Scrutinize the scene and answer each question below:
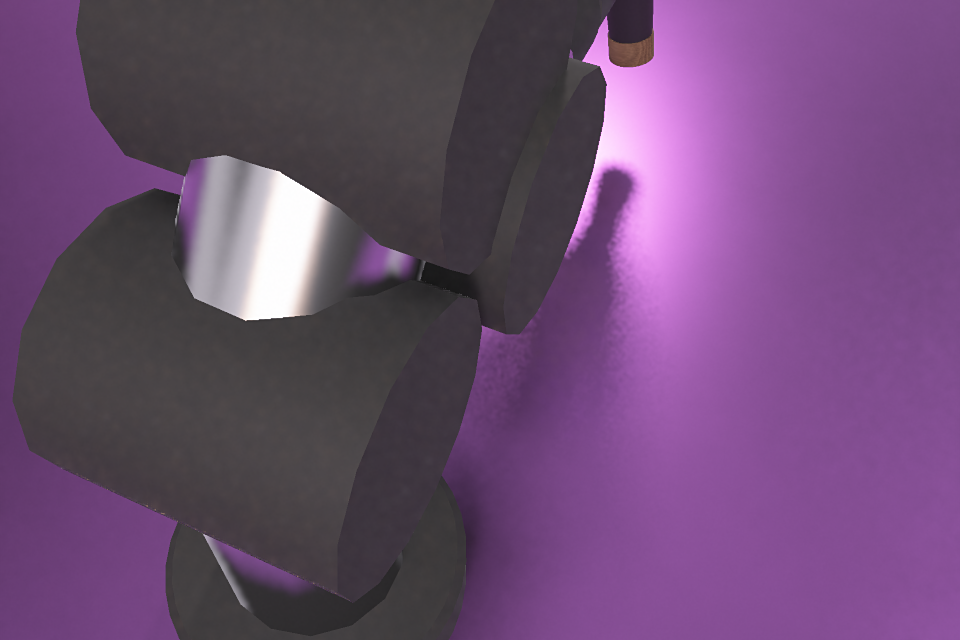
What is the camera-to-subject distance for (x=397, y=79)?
0.224 m

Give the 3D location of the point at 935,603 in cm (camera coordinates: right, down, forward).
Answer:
(22.2, 13.8, 44.0)

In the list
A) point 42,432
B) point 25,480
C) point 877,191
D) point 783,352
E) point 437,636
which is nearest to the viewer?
point 42,432

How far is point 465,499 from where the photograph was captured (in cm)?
46.9

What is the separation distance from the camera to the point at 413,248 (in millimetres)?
258

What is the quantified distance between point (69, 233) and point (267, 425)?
39.4 cm

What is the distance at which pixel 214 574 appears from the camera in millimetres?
406

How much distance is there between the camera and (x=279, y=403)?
0.251m

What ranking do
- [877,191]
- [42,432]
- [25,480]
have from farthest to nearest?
[877,191]
[25,480]
[42,432]

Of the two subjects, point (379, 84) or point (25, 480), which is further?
point (25, 480)

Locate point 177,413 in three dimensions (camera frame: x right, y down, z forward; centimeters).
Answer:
(-8.7, 2.7, 25.8)

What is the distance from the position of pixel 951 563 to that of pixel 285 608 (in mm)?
327

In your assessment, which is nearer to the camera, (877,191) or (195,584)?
(195,584)

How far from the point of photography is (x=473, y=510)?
46.5 centimetres

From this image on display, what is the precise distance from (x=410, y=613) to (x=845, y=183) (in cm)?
42.1

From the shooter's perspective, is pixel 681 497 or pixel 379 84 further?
pixel 681 497

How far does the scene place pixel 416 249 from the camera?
0.257m

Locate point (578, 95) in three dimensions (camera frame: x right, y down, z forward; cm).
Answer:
(3.4, -7.7, 30.9)

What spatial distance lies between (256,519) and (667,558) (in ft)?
0.840

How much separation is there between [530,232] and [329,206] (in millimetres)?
83

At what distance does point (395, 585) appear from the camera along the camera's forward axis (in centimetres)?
40.4

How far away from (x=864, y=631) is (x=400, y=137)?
1.140 feet

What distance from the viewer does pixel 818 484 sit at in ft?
1.568
